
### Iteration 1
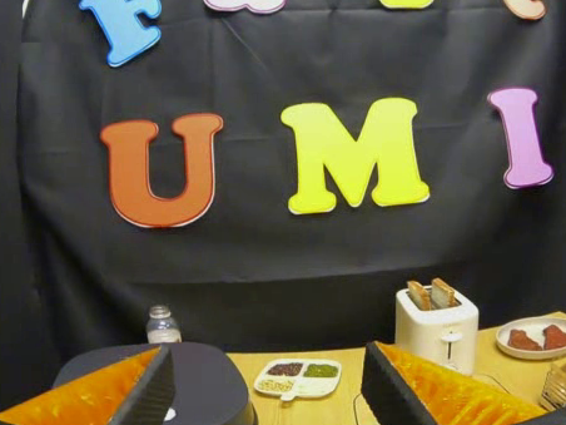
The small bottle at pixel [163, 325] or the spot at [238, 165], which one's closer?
the small bottle at pixel [163, 325]

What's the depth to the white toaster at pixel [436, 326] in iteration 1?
roughly 57.5 cm

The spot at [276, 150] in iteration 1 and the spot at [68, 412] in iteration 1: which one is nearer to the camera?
the spot at [68, 412] in iteration 1


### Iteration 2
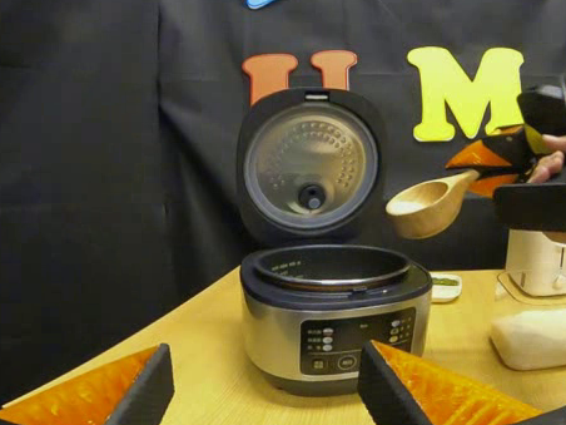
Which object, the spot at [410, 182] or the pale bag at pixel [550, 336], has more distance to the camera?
the spot at [410, 182]

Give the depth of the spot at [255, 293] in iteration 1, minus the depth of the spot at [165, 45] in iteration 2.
-19.7 cm


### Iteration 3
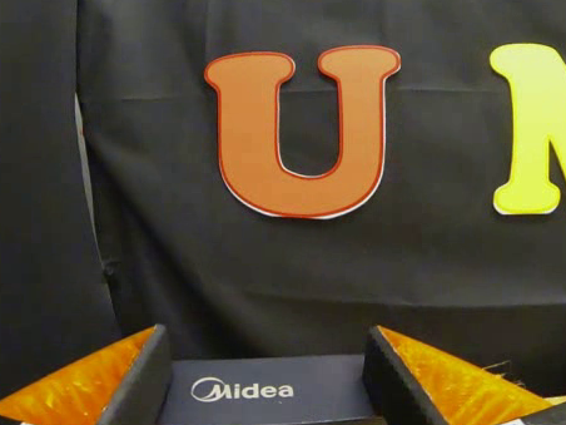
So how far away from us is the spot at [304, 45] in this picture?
roughly 61.1 cm

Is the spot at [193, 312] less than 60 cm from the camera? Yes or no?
no

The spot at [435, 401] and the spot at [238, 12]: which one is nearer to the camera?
the spot at [435, 401]


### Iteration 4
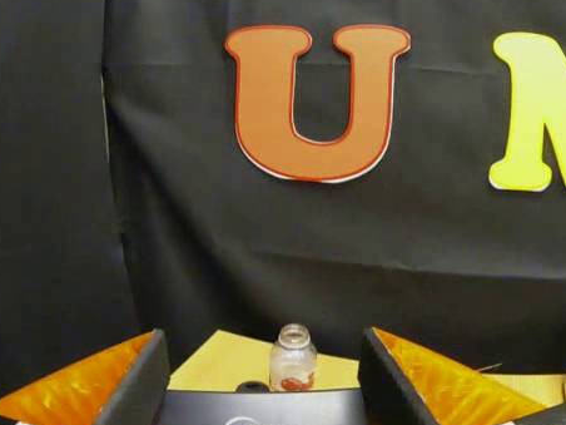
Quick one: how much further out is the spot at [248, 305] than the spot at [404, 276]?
roughly 11.7 cm

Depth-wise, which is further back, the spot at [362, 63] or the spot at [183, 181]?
the spot at [183, 181]

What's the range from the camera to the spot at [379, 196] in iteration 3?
roughly 60.6 cm


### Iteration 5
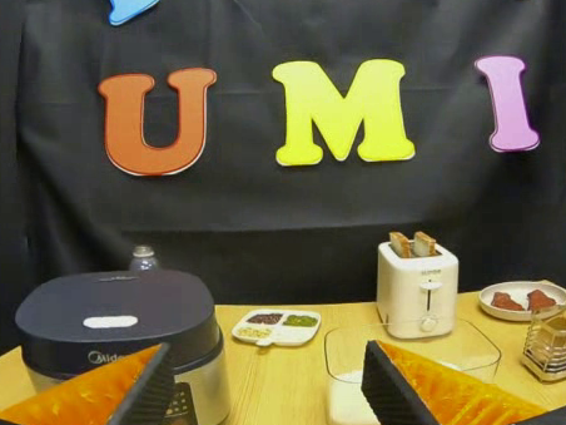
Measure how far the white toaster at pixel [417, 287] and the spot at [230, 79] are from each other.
roughly 72.2 cm

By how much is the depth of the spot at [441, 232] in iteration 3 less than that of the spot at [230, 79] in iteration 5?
37.5 cm

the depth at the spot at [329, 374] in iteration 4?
roughly 60.9 cm

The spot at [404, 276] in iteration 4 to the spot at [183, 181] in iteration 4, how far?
roughly 46.3 cm

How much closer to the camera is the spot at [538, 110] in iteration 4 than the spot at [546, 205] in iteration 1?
36.8 cm

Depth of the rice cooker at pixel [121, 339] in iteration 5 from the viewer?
roughly 29.3 cm

